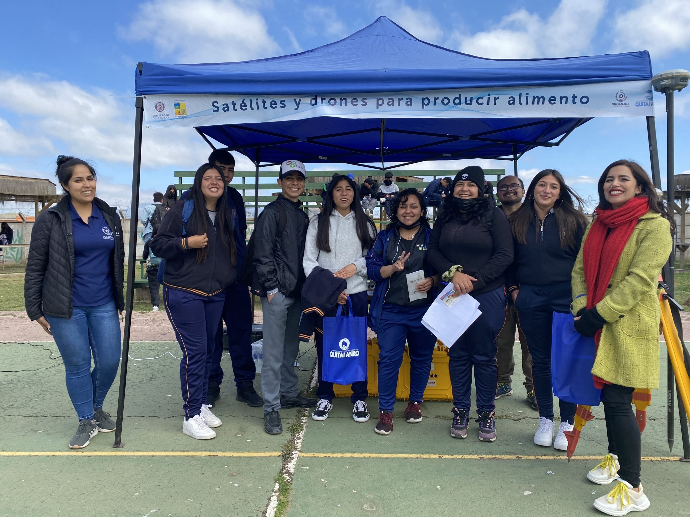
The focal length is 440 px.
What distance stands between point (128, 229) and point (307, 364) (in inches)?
880

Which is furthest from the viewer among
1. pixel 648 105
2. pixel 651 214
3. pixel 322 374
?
pixel 322 374

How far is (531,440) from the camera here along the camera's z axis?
3.19 metres

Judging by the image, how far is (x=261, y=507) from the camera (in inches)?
94.2

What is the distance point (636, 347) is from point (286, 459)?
7.16ft

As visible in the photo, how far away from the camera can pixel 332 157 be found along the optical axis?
5.49m

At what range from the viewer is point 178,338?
11.0 feet

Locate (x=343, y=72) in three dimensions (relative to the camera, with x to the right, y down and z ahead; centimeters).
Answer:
(-1, -122, 290)

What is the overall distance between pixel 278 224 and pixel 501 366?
238cm

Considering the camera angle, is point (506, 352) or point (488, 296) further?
point (506, 352)

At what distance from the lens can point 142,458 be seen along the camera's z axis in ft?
9.69

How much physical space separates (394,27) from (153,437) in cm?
407

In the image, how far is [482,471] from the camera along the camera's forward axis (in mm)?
2770

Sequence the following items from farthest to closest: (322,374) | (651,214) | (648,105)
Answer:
(322,374)
(648,105)
(651,214)

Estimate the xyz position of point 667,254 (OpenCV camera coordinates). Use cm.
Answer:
(167, -2, 229)

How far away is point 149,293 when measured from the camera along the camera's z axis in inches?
379

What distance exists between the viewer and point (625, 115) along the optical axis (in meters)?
2.84

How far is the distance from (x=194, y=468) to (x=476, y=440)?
196 cm

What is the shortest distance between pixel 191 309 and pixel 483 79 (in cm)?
253

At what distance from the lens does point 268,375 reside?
3.38 meters

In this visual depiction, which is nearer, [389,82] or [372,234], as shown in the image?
[389,82]

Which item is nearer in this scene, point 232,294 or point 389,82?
point 389,82

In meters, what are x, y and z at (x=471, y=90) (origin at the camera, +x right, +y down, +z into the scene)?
(0.83, -1.10, 2.89)
